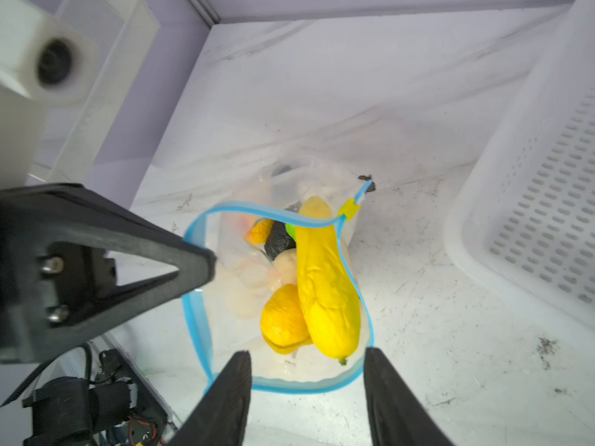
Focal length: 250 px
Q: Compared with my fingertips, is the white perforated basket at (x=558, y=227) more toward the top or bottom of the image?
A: top
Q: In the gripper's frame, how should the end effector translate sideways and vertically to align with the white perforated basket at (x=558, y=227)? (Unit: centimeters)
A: 26.7 to the right, 4.0 down
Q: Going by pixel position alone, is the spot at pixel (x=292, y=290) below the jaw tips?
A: no
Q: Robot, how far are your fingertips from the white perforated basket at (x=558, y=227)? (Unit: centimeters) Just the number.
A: 31.7
